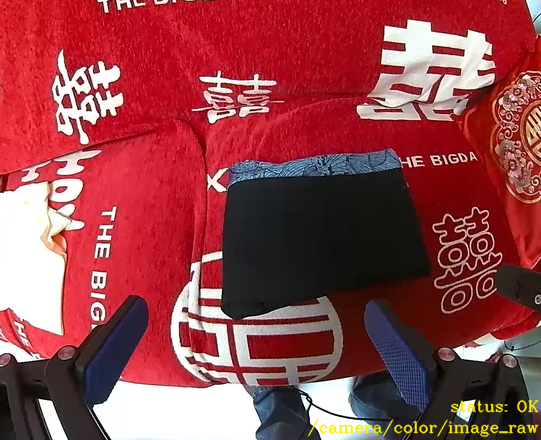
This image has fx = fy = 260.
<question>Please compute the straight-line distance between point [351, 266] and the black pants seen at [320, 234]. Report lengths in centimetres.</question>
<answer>5.6 centimeters</answer>
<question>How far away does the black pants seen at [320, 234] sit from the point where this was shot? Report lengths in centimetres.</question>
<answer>32.7 centimeters</answer>
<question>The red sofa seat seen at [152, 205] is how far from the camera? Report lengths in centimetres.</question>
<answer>44.4 centimeters</answer>
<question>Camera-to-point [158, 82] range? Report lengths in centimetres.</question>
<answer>43.5 centimeters</answer>
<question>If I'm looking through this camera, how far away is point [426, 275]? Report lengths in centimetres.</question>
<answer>29.6 centimeters</answer>
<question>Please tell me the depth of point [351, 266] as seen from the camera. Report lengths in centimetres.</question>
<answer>30.8 centimeters</answer>
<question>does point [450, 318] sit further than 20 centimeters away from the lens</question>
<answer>Yes</answer>
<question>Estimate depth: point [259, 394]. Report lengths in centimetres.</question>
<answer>63.3 centimeters</answer>
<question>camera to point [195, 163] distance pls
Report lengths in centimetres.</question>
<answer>50.1 centimeters</answer>
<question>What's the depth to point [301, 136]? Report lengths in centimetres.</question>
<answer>48.6 centimeters</answer>
